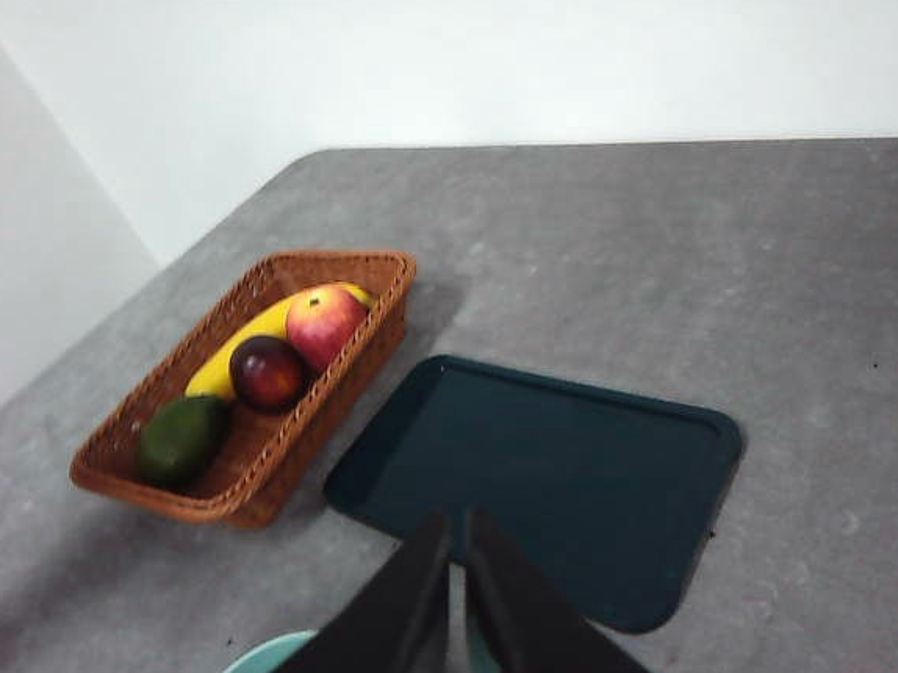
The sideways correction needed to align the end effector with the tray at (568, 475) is 7.8 centimeters right.
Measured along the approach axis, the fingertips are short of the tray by 31.6 centimeters.
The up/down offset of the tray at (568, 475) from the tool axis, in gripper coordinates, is 17.3 centimeters down.
